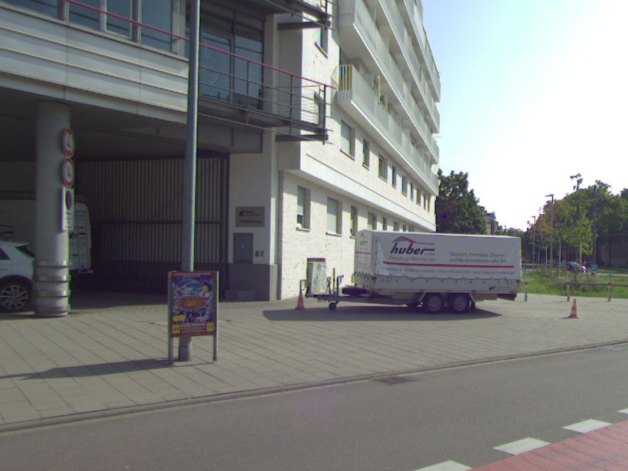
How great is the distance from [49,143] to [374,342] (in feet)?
25.5

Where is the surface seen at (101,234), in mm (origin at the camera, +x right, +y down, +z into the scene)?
(-6855, -23, 20127)

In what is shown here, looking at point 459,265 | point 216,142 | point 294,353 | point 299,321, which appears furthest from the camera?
point 216,142

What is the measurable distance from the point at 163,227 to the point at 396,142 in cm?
1520

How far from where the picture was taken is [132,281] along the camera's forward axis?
19.5m

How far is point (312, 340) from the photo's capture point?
1051 centimetres

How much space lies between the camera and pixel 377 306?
52.8 feet

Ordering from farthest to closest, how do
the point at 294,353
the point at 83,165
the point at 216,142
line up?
the point at 83,165
the point at 216,142
the point at 294,353

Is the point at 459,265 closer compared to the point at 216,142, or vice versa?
the point at 459,265

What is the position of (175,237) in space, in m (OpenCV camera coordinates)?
(-4.31, 0.07, 19.12)

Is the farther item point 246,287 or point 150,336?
point 246,287

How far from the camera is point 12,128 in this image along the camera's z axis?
1588 cm

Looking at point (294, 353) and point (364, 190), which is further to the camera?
point (364, 190)

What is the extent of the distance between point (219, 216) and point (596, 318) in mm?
11197

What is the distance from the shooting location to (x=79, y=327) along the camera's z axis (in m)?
11.3

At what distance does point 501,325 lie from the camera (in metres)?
12.8

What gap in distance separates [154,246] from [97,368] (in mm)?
11507

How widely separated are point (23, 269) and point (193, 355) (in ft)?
21.6

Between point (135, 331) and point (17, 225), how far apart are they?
27.1 ft

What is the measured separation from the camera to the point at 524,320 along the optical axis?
13.7 metres

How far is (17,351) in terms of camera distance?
8.98m

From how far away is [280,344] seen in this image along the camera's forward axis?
9930 millimetres

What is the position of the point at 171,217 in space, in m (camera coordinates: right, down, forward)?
(-4.43, -0.52, 19.19)
